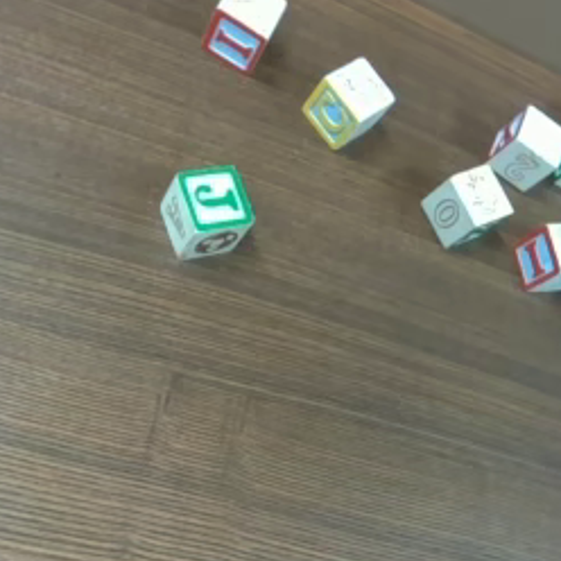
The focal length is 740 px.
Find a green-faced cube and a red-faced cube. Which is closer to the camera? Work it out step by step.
Green-faced cube: at (206, 211), depth ≈ 32.2 cm
Red-faced cube: at (252, 5), depth ≈ 36.5 cm
Depths: 32.2 < 36.5
Closer to the camera: green-faced cube
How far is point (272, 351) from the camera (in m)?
0.35
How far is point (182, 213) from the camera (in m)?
0.33
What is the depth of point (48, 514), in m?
0.29
